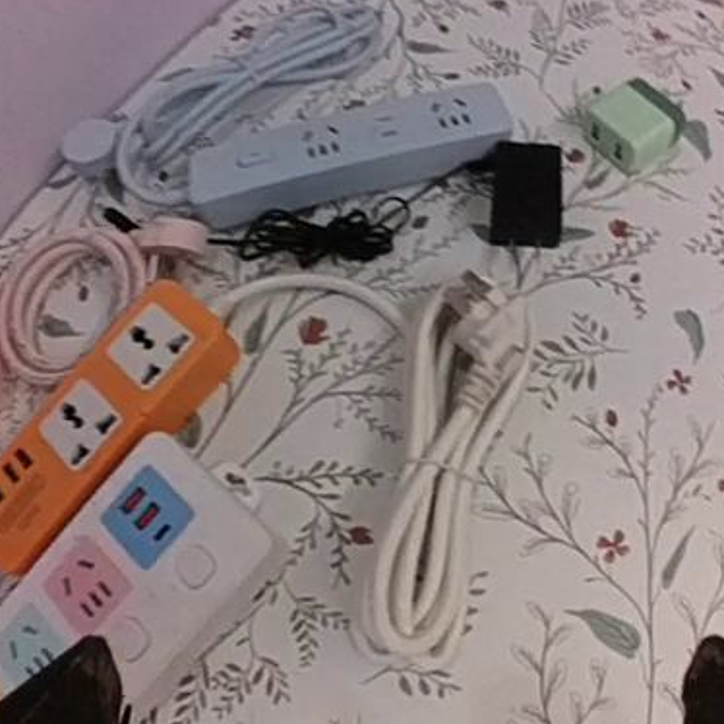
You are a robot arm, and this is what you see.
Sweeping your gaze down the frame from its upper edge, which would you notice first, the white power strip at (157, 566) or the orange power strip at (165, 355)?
the orange power strip
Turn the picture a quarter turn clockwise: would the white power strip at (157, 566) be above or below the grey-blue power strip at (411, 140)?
above
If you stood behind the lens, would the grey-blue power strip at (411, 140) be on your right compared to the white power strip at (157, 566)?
yes
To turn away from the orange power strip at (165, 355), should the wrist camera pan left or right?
right
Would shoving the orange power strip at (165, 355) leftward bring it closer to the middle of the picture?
no
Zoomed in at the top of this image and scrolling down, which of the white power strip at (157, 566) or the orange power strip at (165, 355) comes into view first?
the orange power strip
